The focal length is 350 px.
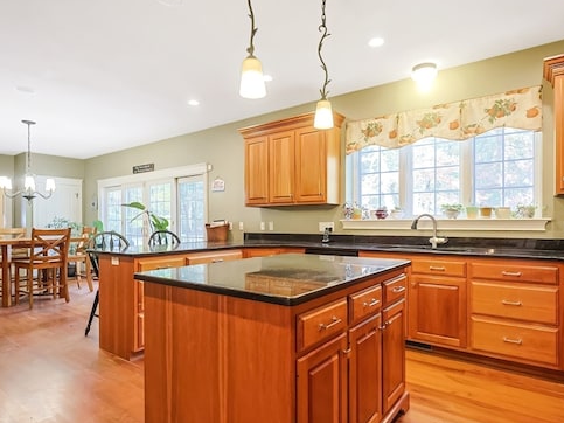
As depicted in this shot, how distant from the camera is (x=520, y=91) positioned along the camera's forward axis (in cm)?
299

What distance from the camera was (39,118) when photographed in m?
5.13

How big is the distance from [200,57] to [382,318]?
9.04 feet

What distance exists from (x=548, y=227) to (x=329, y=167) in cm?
209

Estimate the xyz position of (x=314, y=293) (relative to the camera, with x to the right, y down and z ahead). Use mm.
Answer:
(119, 295, 1257)

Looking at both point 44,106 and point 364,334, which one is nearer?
point 364,334

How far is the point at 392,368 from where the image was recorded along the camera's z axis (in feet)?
6.11

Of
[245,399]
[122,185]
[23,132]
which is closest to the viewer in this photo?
[245,399]

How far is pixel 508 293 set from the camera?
8.30 feet

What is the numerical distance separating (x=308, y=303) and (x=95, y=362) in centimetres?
246

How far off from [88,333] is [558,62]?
473 centimetres

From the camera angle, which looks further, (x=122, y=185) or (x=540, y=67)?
(x=122, y=185)

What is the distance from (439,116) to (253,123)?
2562 mm

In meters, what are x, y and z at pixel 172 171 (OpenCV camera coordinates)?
(-1.85, -0.68, 6.13)

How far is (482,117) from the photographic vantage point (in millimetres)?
3170

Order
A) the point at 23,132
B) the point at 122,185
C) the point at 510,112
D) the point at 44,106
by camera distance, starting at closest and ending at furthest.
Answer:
the point at 510,112 → the point at 44,106 → the point at 23,132 → the point at 122,185

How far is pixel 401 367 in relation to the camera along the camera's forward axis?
6.51 feet

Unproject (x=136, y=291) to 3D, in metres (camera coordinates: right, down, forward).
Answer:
(-1.18, 0.65, 2.94)

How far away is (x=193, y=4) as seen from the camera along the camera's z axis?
8.11 feet

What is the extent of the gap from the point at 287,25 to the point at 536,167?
94.0 inches

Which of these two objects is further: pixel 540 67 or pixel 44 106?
pixel 44 106

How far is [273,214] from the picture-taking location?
4.80 metres

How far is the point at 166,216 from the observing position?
6.35 meters
